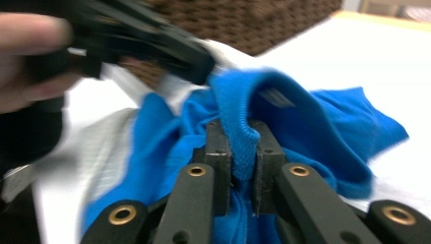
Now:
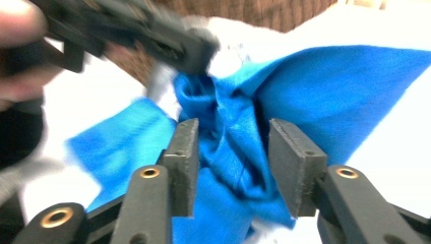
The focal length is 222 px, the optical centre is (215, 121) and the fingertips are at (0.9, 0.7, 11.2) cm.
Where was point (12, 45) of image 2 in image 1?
[39, 53]
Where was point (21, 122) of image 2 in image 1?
[45, 124]
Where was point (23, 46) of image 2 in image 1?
[49, 54]
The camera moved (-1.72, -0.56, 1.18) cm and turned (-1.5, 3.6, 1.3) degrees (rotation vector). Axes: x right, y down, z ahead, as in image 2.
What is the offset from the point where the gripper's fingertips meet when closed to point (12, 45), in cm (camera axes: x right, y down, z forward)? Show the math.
Match in image 1: (39, 53)
Lens distortion: small
Without the rotation = (39, 53) rotated by (1.5, -3.6, -1.3) degrees = (12, 47)
Parallax in y = 47 - 45 = 2 px, too small to triangulate
Depth by eye ≈ 12.2 cm
Right of the camera = (x - centre x) * depth / focal length = (12 - 215) * 12.2 / 222 = -11.2 cm
Down from the camera = (y - centre y) * depth / focal length = (45 - 121) * 12.2 / 222 = -4.2 cm
Offset = (right, down, depth) - fingertips = (-11.2, -4.2, 12.2) - (0.9, 0.7, 11.2) = (-12.1, -4.9, 1.0) cm
If I closed now, would that point be between the fingertips? no
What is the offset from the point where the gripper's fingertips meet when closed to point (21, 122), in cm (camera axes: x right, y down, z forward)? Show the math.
Match in image 1: (45, 124)
Lens distortion: small
Without the rotation = (45, 124) rotated by (1.5, -3.6, -1.3) degrees = (22, 122)
Parallax in x = 22 - 21 = 1 px, too small to triangulate
Depth by eye ≈ 16.8 cm
Right of the camera = (x - centre x) * depth / focal length = (21 - 215) * 16.8 / 222 = -14.7 cm
Down from the camera = (y - centre y) * depth / focal length = (122 - 121) * 16.8 / 222 = 0.1 cm
Offset = (right, down, depth) - fingertips = (-14.7, 0.1, 16.8) - (0.9, 0.7, 11.2) = (-15.6, -0.6, 5.6) cm
If I closed now, would that point be between the fingertips? no
